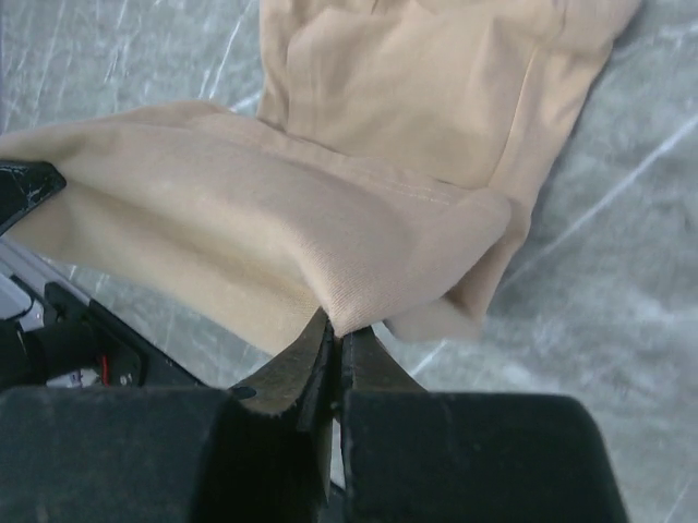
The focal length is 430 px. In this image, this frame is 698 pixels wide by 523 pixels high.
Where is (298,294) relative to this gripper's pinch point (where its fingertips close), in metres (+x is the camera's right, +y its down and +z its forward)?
(-0.017, -0.005, 0.013)

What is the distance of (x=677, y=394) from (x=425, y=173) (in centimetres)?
19.2

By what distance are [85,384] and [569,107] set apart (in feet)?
1.967

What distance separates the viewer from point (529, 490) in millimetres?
29

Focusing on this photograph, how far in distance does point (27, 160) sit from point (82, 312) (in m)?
0.374

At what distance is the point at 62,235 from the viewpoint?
0.708 ft

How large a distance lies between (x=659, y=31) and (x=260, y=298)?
237mm

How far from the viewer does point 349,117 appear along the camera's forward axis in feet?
0.973

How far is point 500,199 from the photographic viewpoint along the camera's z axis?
0.237 metres

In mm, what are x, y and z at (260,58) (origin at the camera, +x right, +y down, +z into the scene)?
(-77, -159, 338)

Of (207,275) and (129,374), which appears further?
(129,374)

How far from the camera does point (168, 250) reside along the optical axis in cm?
19.0

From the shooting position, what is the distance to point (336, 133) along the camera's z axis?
0.303 metres

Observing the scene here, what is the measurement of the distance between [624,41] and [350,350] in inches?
9.14

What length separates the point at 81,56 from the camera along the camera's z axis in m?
0.448

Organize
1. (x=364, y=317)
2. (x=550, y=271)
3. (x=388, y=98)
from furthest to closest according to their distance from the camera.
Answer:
1. (x=388, y=98)
2. (x=550, y=271)
3. (x=364, y=317)

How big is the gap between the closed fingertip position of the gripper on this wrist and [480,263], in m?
0.123

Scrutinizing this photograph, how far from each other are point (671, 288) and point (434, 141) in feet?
0.513

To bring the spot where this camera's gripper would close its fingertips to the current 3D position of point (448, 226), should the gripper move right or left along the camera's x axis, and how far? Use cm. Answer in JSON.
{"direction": "right", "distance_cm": 4.9}

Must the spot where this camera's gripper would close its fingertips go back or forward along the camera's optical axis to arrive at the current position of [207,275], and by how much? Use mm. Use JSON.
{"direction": "forward", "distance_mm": 32}

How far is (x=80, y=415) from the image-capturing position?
3.3 cm

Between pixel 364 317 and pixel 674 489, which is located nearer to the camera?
pixel 364 317

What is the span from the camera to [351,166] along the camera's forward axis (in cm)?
28.5

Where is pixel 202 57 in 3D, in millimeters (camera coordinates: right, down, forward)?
(-134, -175, 367)

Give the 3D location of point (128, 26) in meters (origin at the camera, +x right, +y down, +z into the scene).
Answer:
(-0.219, -0.223, 0.405)

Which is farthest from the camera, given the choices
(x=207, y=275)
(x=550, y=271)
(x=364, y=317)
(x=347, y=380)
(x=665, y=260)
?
(x=550, y=271)

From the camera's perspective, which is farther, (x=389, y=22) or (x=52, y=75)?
(x=52, y=75)
